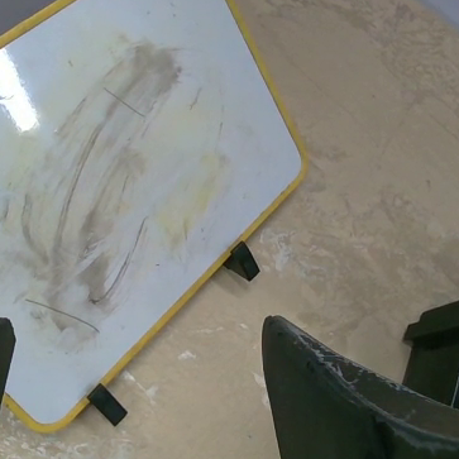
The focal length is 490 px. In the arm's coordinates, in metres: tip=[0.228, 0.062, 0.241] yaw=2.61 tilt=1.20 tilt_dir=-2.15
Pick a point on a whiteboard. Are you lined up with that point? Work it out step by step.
Whiteboard: pixel (65, 190)
Spot straight below the gripper: (109, 387)
Error right in the picture ≈ -0.035 m
Error up in the picture ≈ 0.112 m
Picture right, in the arm's axes = (cos(yaw), sin(yaw)) = (cos(2.61), sin(2.61)) = (-0.862, 0.507)
Picture up, in the arm's axes = (-sin(yaw), cos(yaw)) = (-0.507, -0.862)
Move = error right × picture right + error up × picture up = -0.035 × (-0.862, 0.507) + 0.112 × (-0.507, -0.862) = (-0.027, -0.114) m
Target = tip + move = (0.228, 0.062) + (-0.027, -0.114) = (0.201, -0.052) m
Distance to move = √((-0.027)² + (-0.114)²) = 0.117 m
Lined up (within 0.02 m)? 0.117 ≥ 0.02, so no
